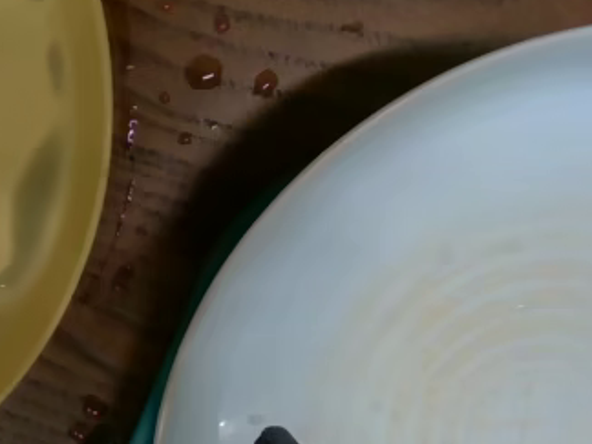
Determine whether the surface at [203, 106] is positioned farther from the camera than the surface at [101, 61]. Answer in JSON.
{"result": true}
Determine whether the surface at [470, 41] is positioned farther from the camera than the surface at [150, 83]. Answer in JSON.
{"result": true}
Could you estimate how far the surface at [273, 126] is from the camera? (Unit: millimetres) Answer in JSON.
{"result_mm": 148}
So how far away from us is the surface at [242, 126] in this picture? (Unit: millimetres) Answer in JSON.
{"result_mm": 146}
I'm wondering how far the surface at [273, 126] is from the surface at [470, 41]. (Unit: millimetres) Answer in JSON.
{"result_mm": 55}
